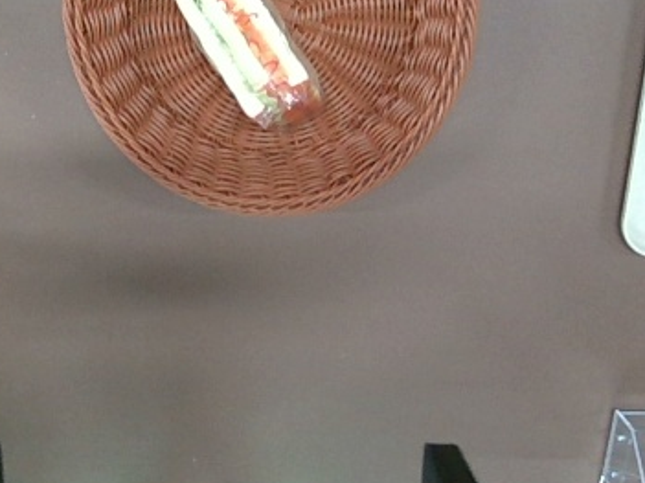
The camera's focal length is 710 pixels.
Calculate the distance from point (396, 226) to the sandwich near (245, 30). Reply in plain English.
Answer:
The vector from point (396, 226) to the sandwich near (245, 30) has a length of 9.0 in.
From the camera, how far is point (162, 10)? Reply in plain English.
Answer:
The z-distance from the camera to point (162, 10) is 21.0 in.
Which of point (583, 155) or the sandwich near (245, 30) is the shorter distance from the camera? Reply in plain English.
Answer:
Between point (583, 155) and the sandwich near (245, 30), the one closer to the camera is the sandwich near (245, 30).
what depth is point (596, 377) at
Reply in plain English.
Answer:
The distance from the camera to point (596, 377) is 26.9 in.
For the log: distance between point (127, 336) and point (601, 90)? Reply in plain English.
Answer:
Between point (127, 336) and point (601, 90), the distance is 18.0 in.
